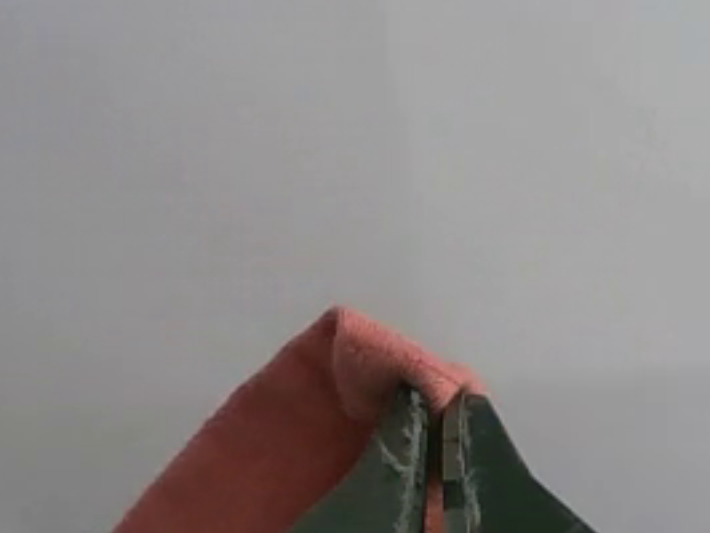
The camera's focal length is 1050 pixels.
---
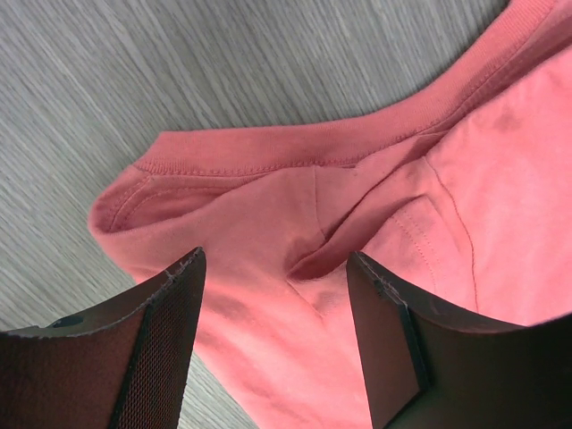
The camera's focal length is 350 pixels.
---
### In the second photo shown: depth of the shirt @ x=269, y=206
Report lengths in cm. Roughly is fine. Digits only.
16

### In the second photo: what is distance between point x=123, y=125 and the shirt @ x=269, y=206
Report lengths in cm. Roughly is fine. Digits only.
7

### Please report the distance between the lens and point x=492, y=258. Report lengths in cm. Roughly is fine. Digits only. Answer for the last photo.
20

